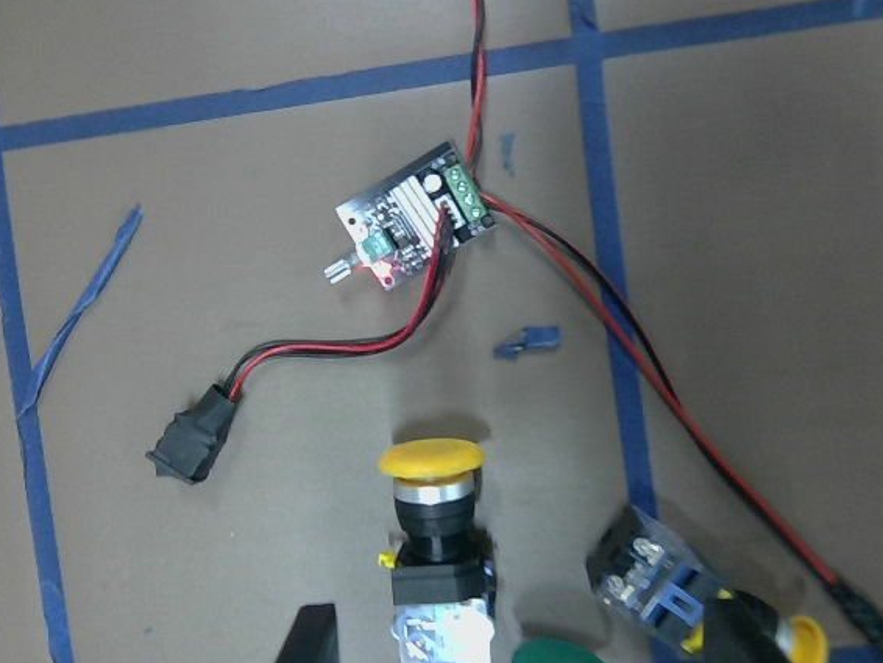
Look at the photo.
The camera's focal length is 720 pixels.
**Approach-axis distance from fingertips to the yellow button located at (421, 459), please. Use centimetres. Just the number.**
9.2

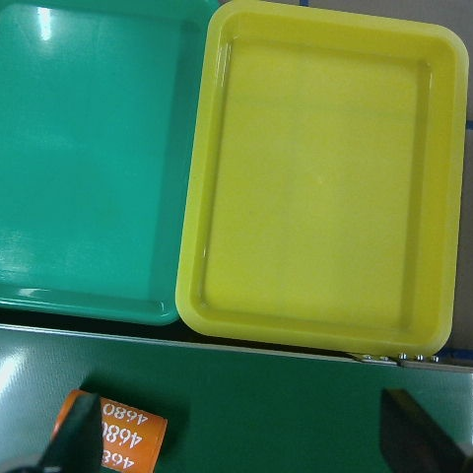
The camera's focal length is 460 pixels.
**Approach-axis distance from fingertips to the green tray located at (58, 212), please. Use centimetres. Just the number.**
30.3

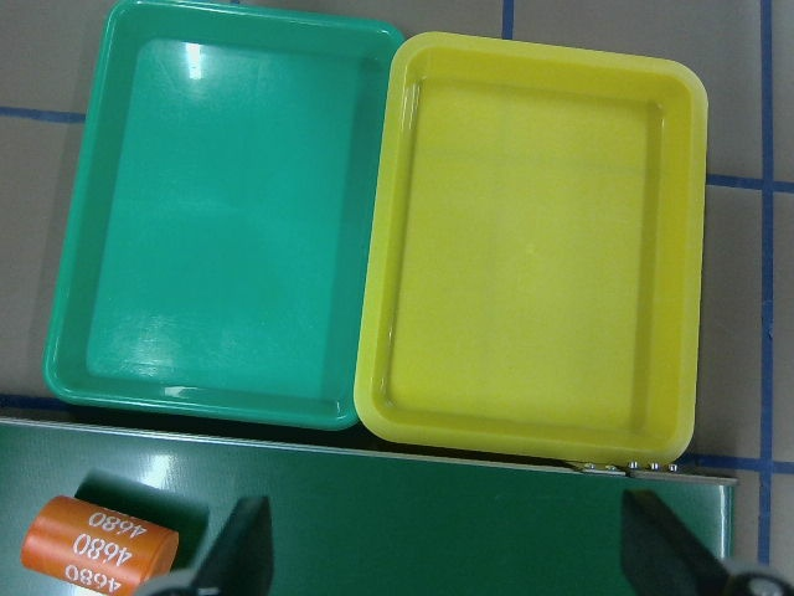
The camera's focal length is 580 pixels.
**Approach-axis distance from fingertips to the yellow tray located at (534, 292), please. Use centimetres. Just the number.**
32.1

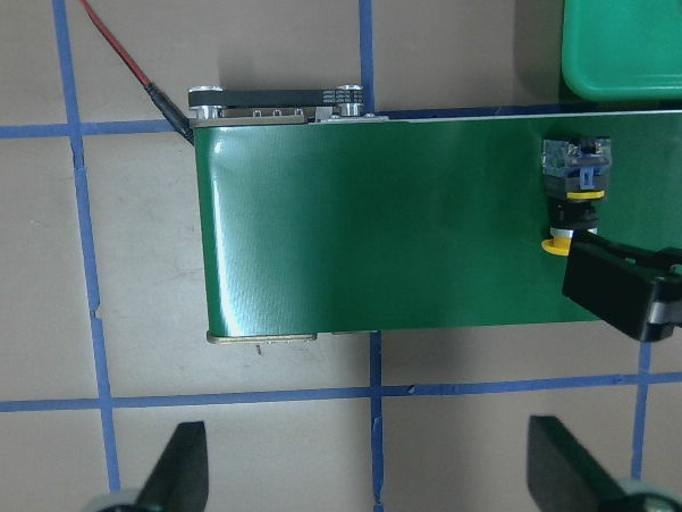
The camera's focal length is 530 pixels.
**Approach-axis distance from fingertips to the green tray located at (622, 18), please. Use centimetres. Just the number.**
27.8

